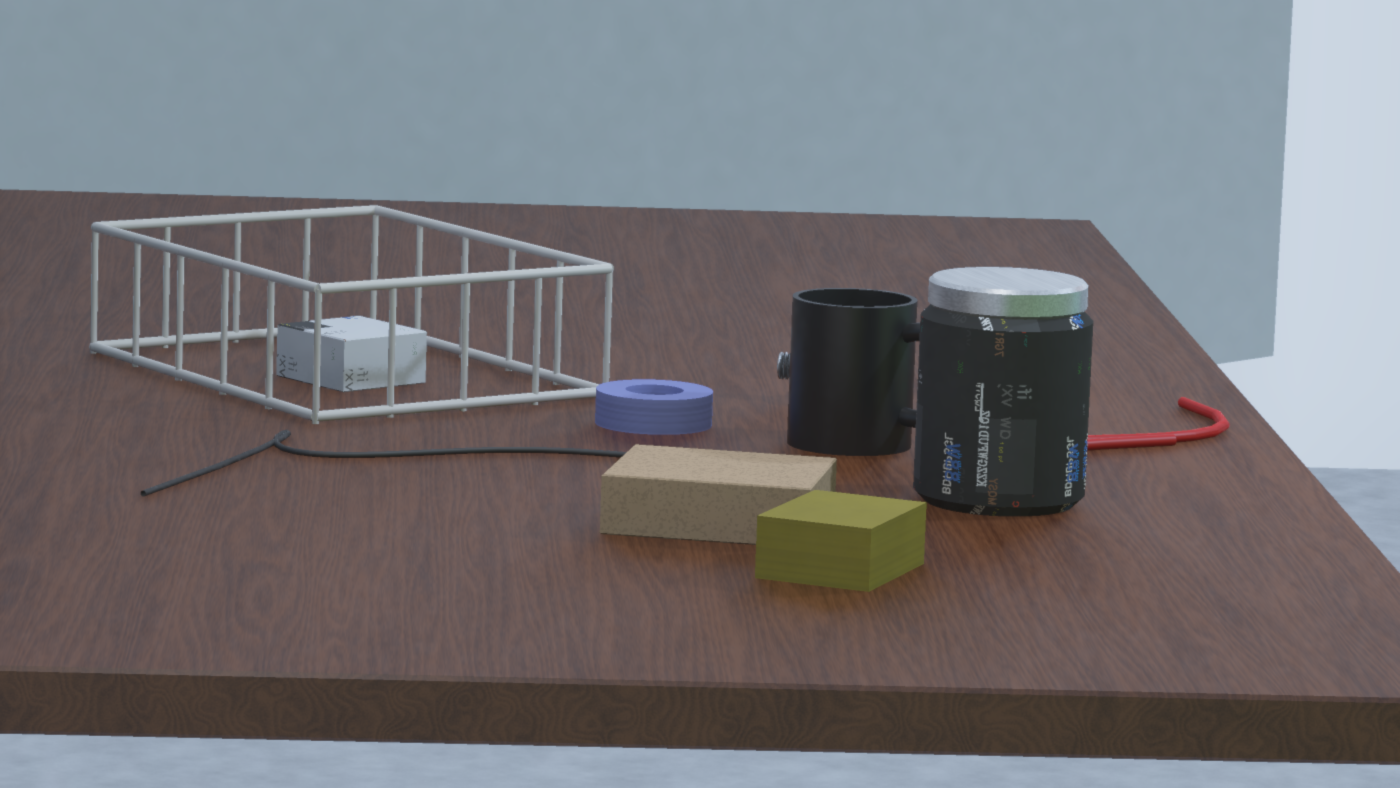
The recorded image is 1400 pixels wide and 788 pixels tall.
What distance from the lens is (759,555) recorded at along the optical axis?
8.079 ft

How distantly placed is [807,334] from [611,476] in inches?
10.46

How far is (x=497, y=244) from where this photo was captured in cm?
300.4

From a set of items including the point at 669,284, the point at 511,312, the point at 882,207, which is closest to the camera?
the point at 511,312

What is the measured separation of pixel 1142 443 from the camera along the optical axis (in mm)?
2835

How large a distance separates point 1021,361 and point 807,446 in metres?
0.209

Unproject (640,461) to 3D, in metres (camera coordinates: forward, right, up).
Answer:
(2.585, -0.029, -0.033)

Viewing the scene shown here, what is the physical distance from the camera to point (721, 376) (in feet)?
9.891

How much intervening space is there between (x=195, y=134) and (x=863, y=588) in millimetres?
4267

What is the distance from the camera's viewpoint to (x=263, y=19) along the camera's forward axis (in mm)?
6682

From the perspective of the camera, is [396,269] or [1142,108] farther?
[1142,108]

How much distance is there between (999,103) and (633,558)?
17.260 feet

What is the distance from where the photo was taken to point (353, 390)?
2922 mm

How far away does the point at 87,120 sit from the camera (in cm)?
650.3

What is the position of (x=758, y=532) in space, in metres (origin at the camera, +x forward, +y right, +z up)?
(2.461, 0.027, -0.065)

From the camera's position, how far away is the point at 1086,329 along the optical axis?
263.6cm

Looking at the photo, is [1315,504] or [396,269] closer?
[1315,504]
